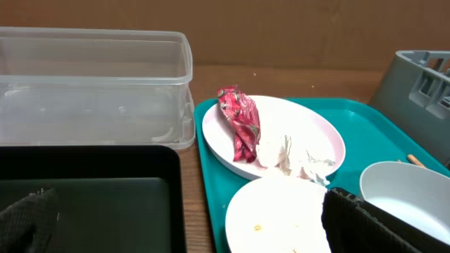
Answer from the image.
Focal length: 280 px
When packing items in order from the camera's right side to its left side, would the gripper be packed after the red wrapper?
Yes.
Relative to the gripper in the camera image, which side does the red wrapper leave unoccupied, left or right?
Left.
